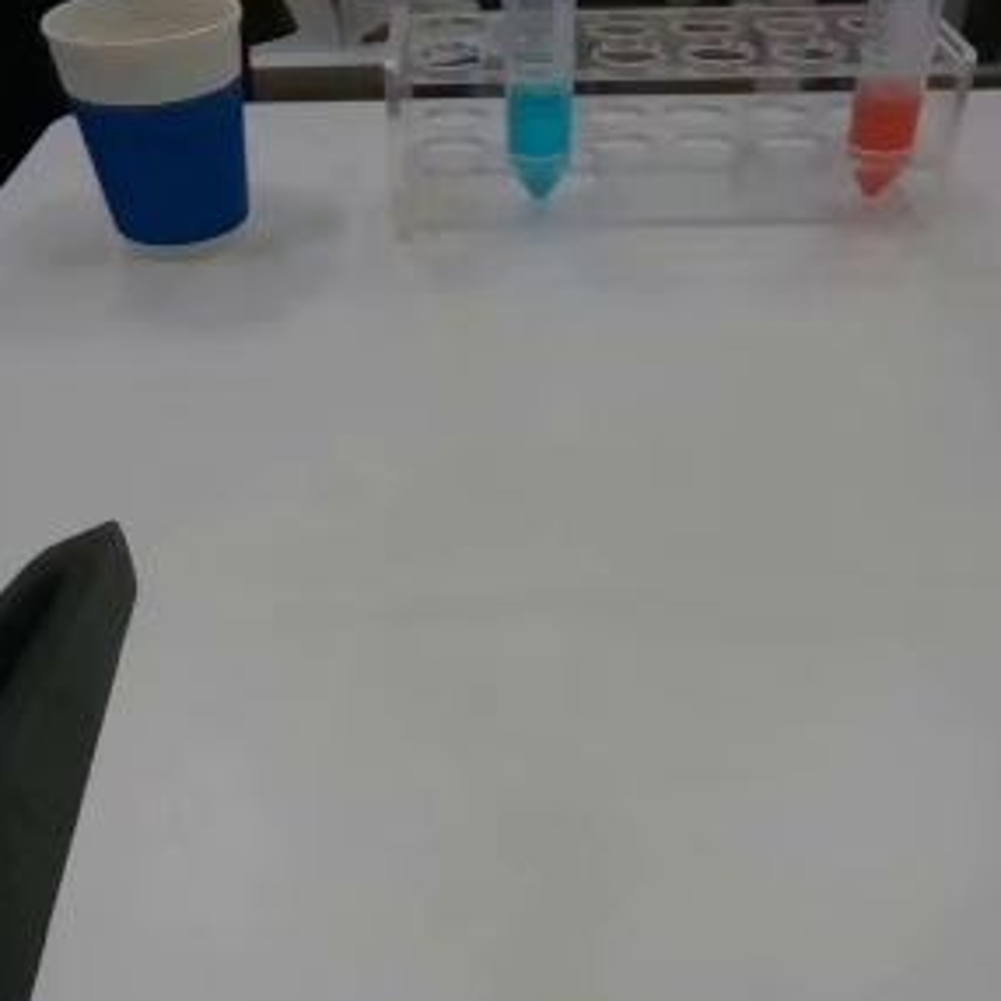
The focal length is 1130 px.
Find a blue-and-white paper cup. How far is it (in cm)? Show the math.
Location: (134, 85)
Edge pixels: (79, 120), (243, 113)
Size in pixels = √((243 − 79)² + (120 − 113)²) = 164 px
Real size ≈ 6.4 cm
Depth = focal length × real size ÷ size in pixels = 1130 × 6.4 ÷ 164 = 44.1 cm
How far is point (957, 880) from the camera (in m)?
0.257
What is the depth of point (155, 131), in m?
0.441
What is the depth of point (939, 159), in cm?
50.3
